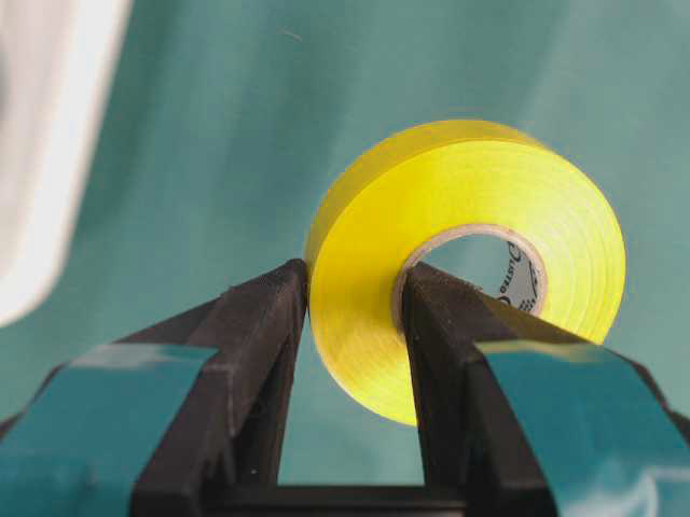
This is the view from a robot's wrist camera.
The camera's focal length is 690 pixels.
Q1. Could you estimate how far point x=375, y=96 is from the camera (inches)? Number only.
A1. 9.3

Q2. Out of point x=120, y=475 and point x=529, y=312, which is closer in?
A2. point x=120, y=475

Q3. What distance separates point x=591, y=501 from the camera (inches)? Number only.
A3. 2.6

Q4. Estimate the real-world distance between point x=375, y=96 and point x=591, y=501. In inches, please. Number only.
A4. 7.4

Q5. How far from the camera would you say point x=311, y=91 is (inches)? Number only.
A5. 9.1

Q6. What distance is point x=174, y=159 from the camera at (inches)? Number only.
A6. 9.1

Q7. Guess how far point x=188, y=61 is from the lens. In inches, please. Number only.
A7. 8.8

